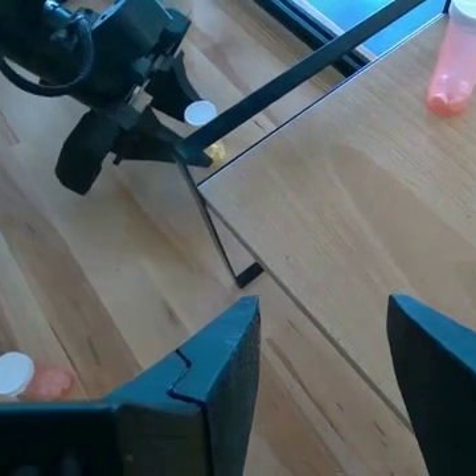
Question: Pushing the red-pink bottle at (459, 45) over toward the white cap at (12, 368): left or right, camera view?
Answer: left

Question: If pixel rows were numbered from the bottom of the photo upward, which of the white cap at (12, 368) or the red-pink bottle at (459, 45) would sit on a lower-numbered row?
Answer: the white cap

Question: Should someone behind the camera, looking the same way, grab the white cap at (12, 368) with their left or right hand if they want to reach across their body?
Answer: right

